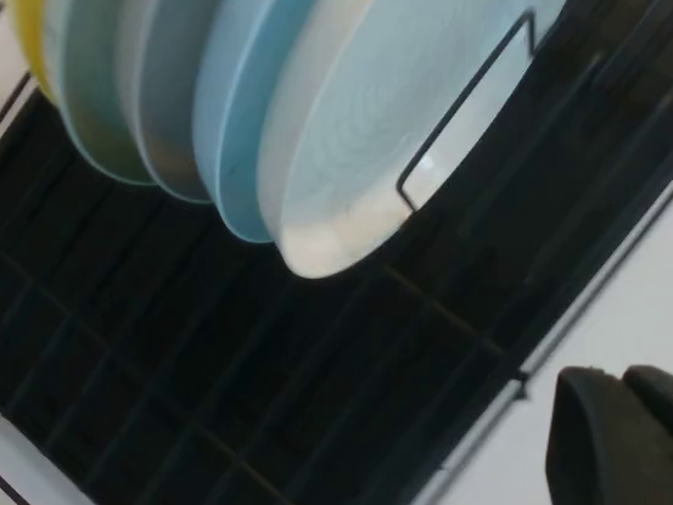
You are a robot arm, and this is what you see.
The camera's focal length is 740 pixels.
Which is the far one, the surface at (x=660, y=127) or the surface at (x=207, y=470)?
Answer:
The surface at (x=207, y=470)
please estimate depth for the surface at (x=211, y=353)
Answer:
388 mm
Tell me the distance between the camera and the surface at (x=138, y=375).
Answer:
400 mm
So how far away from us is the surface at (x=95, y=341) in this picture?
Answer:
408 mm
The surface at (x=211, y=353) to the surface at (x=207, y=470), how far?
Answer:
61 mm
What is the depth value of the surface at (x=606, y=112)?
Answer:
342 mm
